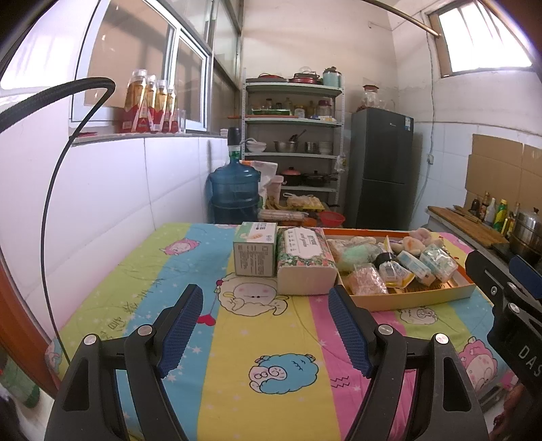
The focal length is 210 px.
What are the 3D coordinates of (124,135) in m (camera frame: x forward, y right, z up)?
(0.370, -0.337, 0.229)

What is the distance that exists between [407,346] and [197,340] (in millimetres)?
233

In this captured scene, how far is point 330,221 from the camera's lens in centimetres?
132.2

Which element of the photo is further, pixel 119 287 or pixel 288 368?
pixel 119 287

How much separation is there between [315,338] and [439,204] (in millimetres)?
2051

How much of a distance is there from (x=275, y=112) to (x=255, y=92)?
0.45 meters

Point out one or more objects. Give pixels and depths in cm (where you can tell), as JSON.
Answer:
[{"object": "dark fridge", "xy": [381, 170], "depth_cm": 176.2}, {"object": "shallow cardboard tray", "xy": [417, 295], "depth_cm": 24.4}, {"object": "floral tissue pack", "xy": [303, 260], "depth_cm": 29.1}, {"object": "desk", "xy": [264, 339], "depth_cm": 23.1}, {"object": "small green-and-white box", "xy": [254, 249], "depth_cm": 32.9}, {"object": "blue water jug", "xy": [234, 195]}]

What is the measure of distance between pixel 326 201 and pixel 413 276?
6.672 ft

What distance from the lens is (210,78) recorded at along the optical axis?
1041mm

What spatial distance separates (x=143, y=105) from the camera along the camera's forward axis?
15.85 inches

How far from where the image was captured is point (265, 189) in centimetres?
147.6

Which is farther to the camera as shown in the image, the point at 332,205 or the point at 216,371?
the point at 332,205

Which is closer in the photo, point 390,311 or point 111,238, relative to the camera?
point 390,311

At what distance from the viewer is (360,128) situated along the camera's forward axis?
1.76m

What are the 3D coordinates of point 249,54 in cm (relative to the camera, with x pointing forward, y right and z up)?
(177.1, -20.7, 207.0)

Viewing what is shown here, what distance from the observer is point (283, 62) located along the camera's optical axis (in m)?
1.81

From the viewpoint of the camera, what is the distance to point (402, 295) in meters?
0.24

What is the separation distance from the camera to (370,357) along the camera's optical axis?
0.199 ft
